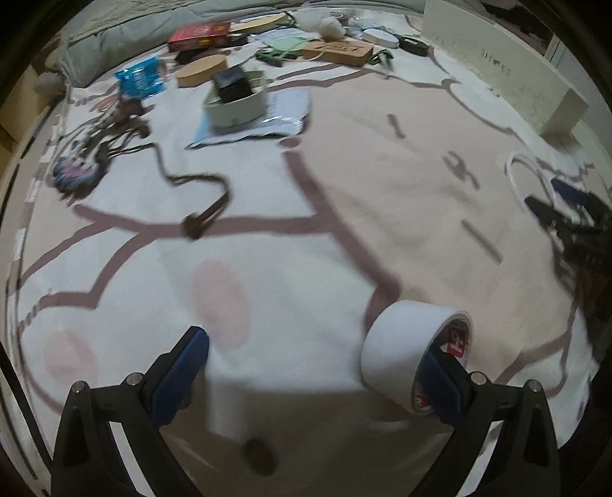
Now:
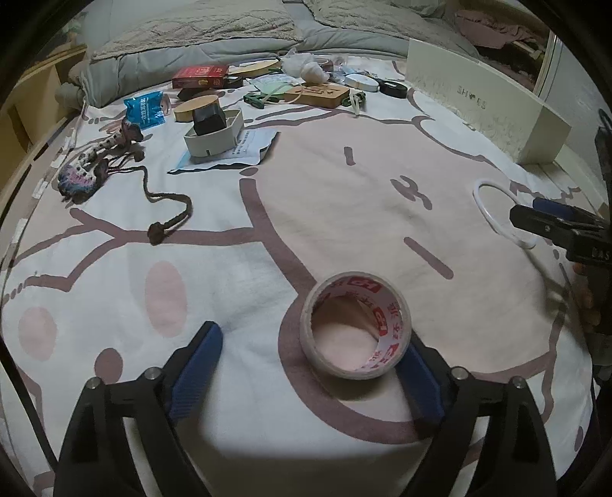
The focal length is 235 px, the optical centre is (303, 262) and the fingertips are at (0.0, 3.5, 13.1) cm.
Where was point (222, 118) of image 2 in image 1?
[247, 82]
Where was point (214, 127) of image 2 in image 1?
[242, 92]
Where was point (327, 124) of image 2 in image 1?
[361, 85]
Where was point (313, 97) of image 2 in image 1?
[338, 54]
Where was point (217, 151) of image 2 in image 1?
[246, 119]
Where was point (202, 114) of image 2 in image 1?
[225, 79]
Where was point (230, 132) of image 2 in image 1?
[260, 97]
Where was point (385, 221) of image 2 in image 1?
[444, 203]
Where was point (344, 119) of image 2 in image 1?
[375, 80]
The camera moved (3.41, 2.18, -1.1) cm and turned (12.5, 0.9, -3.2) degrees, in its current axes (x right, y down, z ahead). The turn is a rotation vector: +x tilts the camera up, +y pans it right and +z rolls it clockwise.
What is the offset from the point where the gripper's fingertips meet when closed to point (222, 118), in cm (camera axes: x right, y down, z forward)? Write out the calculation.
Same point in image 1: (247, 82)
Lens distortion: too large to triangulate
Depth by eye ≈ 15.9 cm
Right of the camera ≈ -6.7 cm
Down from the camera ≈ -11.8 cm
Offset = (right, down, depth) - fingertips = (-6.7, -11.8, 15.9) - (0.0, 3.5, 13.1) = (-6.7, -15.3, 2.8) cm
Between the fingers? no
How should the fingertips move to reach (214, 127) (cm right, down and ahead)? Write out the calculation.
Same point in image 1: (242, 92)
Lens distortion: too large to triangulate
Depth by eye ≈ 16.1 cm
Right of the camera ≈ -7.4 cm
Down from the camera ≈ -11.1 cm
Offset = (right, down, depth) - fingertips = (-7.4, -11.1, 16.1) - (0.0, 3.5, 13.1) = (-7.4, -14.6, 3.0) cm
Between the fingers? no
